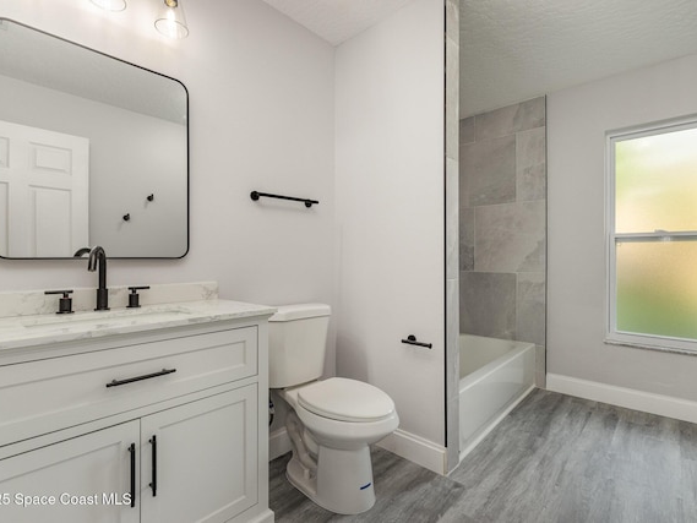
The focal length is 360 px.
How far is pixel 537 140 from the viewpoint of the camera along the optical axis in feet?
10.1

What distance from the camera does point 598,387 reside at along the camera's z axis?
279cm

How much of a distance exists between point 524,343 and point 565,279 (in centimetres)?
63

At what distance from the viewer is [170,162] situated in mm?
1657

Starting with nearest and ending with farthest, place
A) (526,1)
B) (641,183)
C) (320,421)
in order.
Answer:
1. (320,421)
2. (526,1)
3. (641,183)

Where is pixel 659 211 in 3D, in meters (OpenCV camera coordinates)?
(2.31, -0.37, 2.62)

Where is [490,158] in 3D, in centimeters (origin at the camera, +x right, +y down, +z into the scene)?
(132, -95, 332)

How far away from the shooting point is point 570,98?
2931 millimetres

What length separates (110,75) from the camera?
1512 millimetres

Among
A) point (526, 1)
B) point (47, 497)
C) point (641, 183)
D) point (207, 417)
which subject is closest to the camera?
point (47, 497)

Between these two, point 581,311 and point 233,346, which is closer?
point 233,346

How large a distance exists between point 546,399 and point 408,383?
1.53m

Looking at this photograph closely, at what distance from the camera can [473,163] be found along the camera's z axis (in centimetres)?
345

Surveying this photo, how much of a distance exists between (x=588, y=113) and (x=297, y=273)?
2.64 metres

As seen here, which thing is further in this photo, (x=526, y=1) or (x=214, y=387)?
(x=526, y=1)

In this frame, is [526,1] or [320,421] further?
[526,1]

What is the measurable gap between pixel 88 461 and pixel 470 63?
300 cm

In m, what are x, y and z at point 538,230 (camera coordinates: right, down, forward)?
(1.63, -0.26, 3.06)

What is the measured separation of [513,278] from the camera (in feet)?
10.5

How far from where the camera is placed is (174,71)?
5.52ft

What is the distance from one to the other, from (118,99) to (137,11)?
401 millimetres

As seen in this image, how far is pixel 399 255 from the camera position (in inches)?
80.6

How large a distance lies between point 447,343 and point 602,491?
0.99 metres
